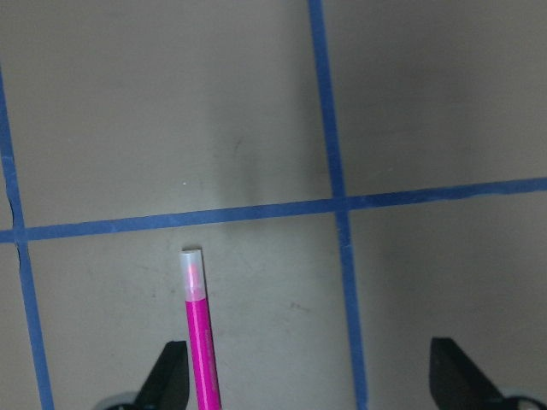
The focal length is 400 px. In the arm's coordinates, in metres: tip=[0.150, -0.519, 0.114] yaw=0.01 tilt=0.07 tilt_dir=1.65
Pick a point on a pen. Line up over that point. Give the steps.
Pen: pixel (202, 349)
Going straight down, the gripper lands at: (295, 277)
Error right in the image ≈ -0.068 m
Error up in the image ≈ -0.049 m
Image right, in the arm's axes = (cos(yaw), sin(yaw)) = (cos(0.01), sin(0.01)) = (1.000, 0.010)
Image up, in the arm's axes = (-sin(yaw), cos(yaw)) = (-0.010, 1.000)
Move = error right * image right + error up * image up = -0.068 * (1.000, 0.010) + (-0.049) * (-0.010, 1.000) = (-0.068, -0.050) m
Goal = tip + move = (0.150, -0.519) + (-0.068, -0.050) = (0.082, -0.569) m
Distance to move = sqrt((-0.068)^2 + (-0.050)^2) = 0.084 m
Lined up to begin with (within 0.02 m)? 0.084 >= 0.02, so no
